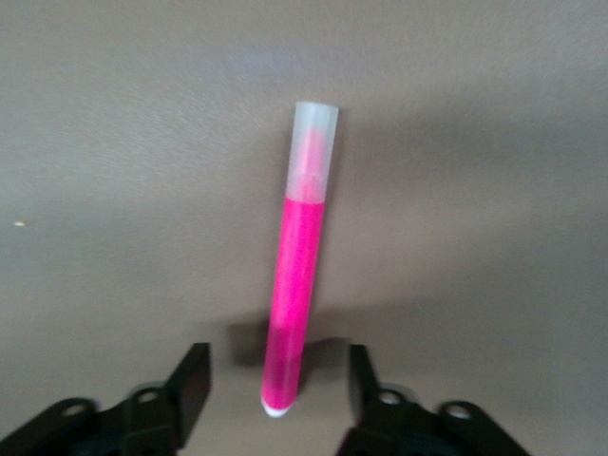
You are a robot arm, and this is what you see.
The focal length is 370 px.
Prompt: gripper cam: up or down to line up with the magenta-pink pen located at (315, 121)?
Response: up

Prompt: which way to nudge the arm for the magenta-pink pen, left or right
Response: right

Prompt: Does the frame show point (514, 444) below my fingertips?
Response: yes

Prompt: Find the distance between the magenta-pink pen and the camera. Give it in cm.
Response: 13.5

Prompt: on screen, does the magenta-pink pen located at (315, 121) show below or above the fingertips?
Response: above

